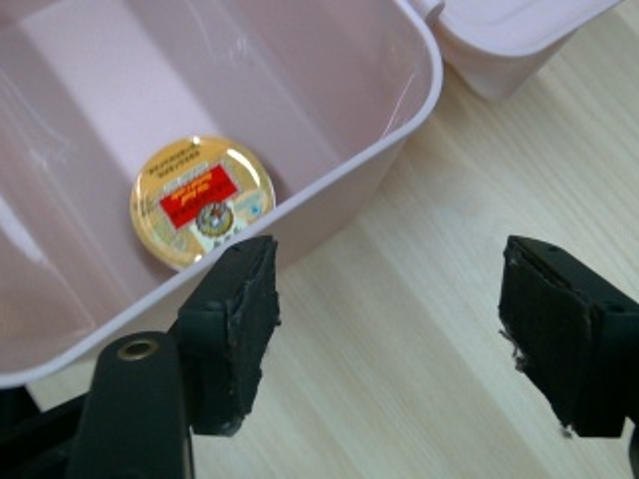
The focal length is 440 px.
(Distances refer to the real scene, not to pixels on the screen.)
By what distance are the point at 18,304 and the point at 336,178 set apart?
0.206m

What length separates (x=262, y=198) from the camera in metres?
0.224

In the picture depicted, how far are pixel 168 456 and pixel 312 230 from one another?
5.63 inches

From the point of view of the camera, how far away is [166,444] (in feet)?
0.166

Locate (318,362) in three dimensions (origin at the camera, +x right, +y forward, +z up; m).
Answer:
(0.000, 0.233, -0.066)

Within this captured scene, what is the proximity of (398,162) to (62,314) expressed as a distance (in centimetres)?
19.9

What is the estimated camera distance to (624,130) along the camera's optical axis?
266mm

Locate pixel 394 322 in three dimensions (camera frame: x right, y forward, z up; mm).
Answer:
(42, 238, -46)

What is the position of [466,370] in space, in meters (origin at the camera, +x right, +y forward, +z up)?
(0.081, 0.234, -0.072)

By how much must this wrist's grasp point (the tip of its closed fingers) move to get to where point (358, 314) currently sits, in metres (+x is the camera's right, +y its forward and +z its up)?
(0.005, 0.127, -0.035)

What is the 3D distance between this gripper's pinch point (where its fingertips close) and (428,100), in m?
0.052

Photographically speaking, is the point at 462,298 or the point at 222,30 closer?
the point at 462,298

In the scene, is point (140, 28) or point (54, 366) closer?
point (54, 366)

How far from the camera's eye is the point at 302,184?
25.0cm

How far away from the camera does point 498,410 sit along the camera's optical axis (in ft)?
0.757

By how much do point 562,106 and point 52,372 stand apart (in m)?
0.296

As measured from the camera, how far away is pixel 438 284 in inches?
9.58

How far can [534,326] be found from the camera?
8.4cm

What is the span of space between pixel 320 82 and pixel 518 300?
0.186 m

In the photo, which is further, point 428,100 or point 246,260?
point 428,100

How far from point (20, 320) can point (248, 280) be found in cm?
20.8

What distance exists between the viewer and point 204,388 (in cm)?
7.2

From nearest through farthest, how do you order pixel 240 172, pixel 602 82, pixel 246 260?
pixel 246 260
pixel 240 172
pixel 602 82

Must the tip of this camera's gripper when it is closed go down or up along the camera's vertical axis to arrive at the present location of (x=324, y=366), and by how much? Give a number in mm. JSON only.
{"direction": "down", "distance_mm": 62}

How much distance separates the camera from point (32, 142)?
25.0 cm

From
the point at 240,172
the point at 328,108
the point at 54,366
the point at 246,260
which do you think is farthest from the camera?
the point at 328,108

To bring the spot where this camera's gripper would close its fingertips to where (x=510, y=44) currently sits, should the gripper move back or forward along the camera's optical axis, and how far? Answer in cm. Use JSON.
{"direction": "forward", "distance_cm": 3.8}
